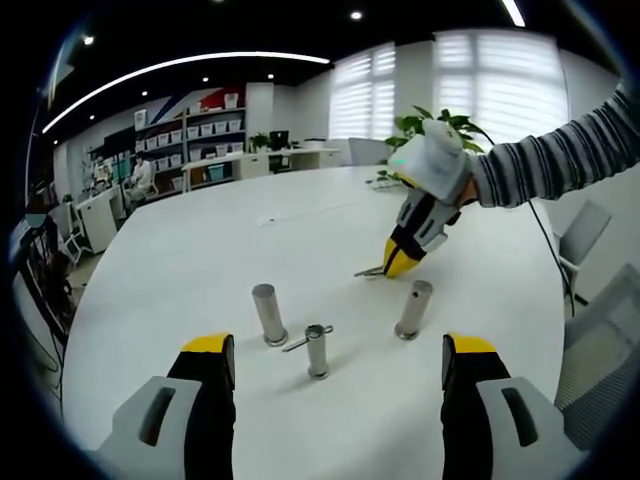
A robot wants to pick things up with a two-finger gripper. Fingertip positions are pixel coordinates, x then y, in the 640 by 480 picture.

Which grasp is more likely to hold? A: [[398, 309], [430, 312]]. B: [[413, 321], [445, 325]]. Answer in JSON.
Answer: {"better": "A", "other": "finger_hits_object"}

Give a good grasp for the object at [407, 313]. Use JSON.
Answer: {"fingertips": [[392, 305], [436, 315]]}

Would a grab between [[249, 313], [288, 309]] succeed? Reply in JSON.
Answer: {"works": true}

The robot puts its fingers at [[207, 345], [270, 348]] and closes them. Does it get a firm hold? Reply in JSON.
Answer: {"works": false, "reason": "misses"}

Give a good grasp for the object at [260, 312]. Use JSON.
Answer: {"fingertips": [[247, 318], [290, 312]]}

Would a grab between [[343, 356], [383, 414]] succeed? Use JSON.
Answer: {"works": false, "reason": "finger_hits_object"}

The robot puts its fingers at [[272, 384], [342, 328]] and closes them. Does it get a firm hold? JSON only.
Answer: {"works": true}

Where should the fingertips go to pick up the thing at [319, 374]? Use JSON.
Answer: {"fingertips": [[297, 332], [332, 380]]}

